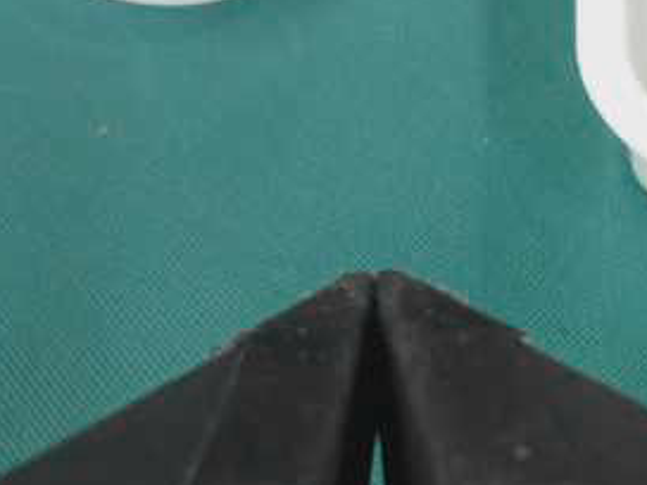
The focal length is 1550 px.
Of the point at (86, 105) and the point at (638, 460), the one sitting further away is the point at (86, 105).
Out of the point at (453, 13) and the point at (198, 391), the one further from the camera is the point at (453, 13).
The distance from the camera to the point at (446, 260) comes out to 31 cm.
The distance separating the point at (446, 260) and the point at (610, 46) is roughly 5 cm.
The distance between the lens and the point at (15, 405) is 29 cm.
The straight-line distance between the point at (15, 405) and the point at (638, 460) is 20 cm.
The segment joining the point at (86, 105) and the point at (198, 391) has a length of 22 cm.
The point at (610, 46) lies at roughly 30 cm from the camera.
